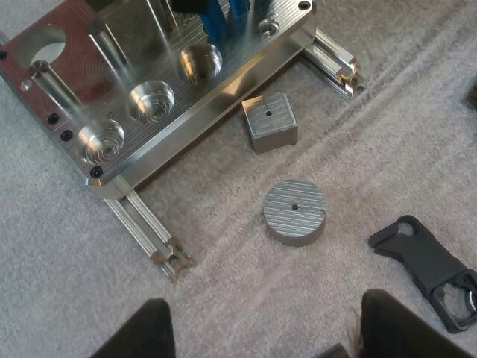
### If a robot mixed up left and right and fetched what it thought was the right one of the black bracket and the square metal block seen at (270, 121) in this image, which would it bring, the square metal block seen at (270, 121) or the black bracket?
the square metal block

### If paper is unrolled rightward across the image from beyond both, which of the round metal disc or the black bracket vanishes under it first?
the round metal disc

